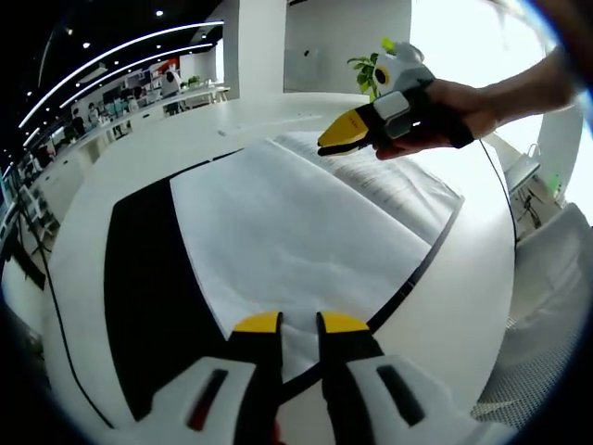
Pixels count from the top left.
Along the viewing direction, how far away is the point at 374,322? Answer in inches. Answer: approximately 4.7 inches
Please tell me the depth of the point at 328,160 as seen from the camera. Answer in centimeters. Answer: approximately 26.4 centimeters
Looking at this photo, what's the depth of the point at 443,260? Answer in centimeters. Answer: approximately 15.9 centimeters
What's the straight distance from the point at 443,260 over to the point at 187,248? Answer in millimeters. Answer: approximately 253 millimeters
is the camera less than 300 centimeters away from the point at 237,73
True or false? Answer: true
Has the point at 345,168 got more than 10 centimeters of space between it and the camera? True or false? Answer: true
